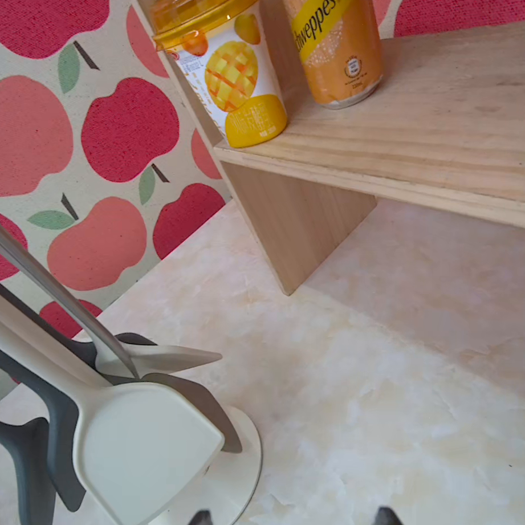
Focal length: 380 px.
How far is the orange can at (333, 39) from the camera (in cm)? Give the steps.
Actual size ≈ 6.2 cm
Edge pixels: (297, 49), (377, 28)
Size in pixels = √((377 − 297)² + (49 − 28)²) = 83 px
Depth = focal length × actual size / size in pixels = 380 × 6.2 / 83 = 28.4 cm
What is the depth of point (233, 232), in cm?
71.2
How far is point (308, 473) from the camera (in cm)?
36.6
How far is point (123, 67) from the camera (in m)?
0.661
